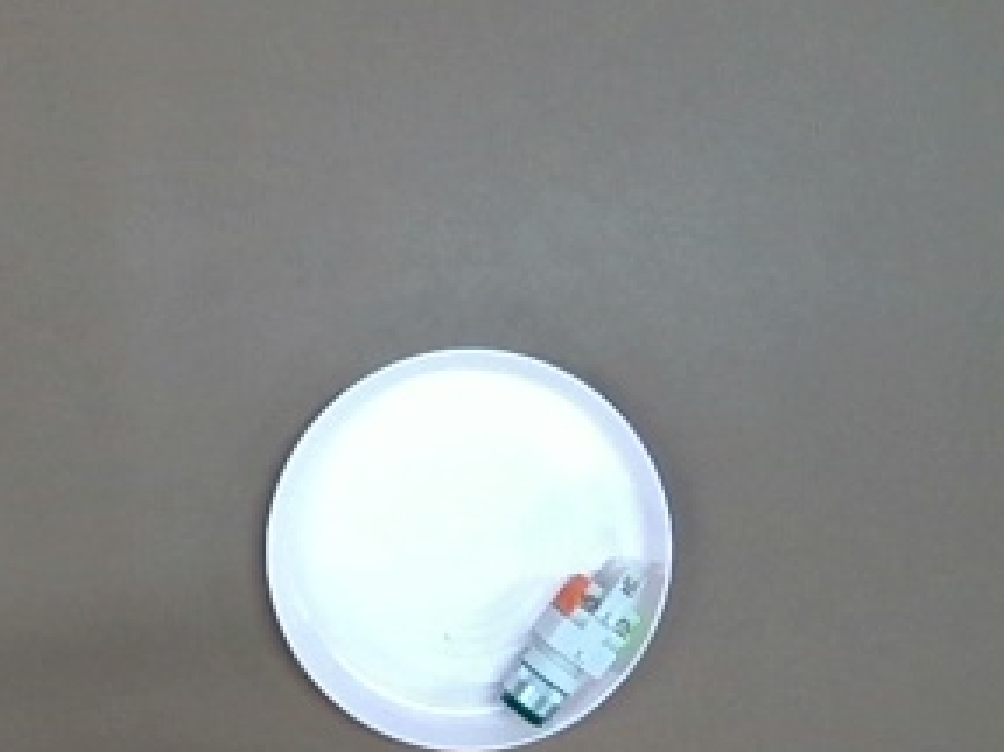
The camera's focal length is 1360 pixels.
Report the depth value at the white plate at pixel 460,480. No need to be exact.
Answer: 63 cm
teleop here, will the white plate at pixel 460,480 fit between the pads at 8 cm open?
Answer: nope
